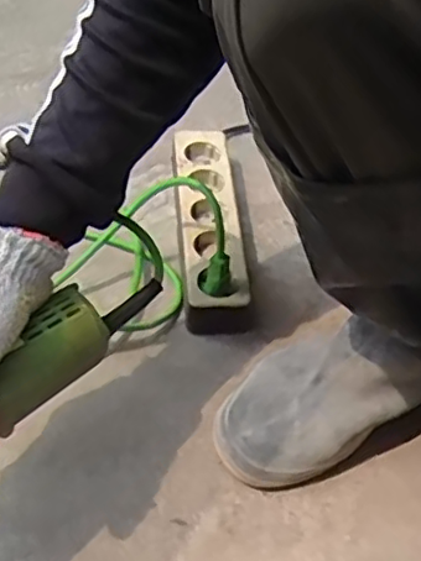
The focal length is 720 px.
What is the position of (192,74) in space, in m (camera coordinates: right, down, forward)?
(-0.011, -0.131, 0.462)

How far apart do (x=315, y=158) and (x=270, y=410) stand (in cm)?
27.1

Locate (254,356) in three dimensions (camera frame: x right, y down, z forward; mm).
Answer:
(39, 68, 640)

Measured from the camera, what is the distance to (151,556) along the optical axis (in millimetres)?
519

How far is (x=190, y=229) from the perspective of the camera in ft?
2.262

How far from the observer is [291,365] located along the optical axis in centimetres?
59.0

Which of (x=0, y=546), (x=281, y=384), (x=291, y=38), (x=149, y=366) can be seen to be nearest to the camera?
(x=291, y=38)

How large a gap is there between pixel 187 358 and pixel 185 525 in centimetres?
15.3

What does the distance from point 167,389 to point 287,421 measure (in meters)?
0.119

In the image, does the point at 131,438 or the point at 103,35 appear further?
the point at 131,438

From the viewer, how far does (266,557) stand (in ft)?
1.703

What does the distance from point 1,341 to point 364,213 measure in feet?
0.693

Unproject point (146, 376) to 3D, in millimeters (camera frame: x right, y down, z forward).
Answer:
(-55, 84, 625)

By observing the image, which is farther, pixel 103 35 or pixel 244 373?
pixel 244 373

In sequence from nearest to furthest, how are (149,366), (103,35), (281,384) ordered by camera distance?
(103,35) < (281,384) < (149,366)

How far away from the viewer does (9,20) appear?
3.169 ft

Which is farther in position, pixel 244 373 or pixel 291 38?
pixel 244 373

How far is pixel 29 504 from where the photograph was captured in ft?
1.758

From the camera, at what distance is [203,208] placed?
72.0cm

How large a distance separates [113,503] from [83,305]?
0.556ft

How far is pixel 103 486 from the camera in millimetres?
552

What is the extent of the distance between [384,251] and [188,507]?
10.44 inches

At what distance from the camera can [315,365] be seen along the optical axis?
0.580 meters
